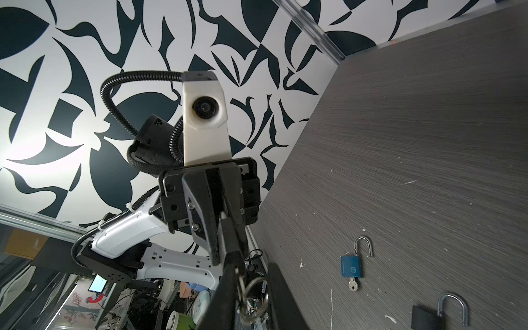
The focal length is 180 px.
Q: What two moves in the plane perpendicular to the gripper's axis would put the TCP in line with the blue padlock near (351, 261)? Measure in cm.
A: 19.4 to the right; 22.5 down
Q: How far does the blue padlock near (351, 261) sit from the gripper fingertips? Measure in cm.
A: 34.6
